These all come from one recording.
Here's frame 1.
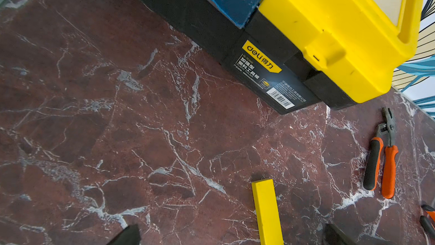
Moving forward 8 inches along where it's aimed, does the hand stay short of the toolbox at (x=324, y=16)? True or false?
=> False.
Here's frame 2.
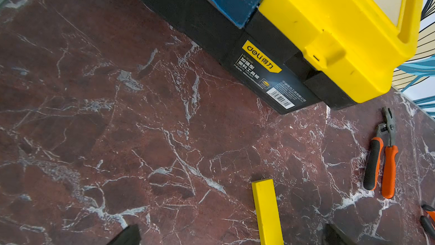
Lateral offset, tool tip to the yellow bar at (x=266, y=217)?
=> 2.0 inches right.
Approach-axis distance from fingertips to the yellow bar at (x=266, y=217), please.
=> 4.6 inches.
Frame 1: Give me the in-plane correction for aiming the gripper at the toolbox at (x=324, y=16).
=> 3.1 inches right, then 3.7 inches up.
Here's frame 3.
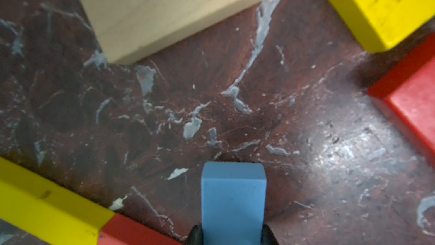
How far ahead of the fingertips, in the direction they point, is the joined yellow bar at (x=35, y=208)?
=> 0.7 inches.
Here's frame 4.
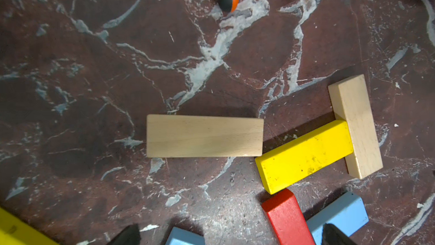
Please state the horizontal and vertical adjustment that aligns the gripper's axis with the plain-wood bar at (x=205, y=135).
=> 0.7 inches left, then 0.7 inches up.
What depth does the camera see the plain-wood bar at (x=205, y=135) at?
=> 5.7 inches.
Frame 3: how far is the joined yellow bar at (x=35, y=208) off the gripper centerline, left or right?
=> 4.6 inches left.
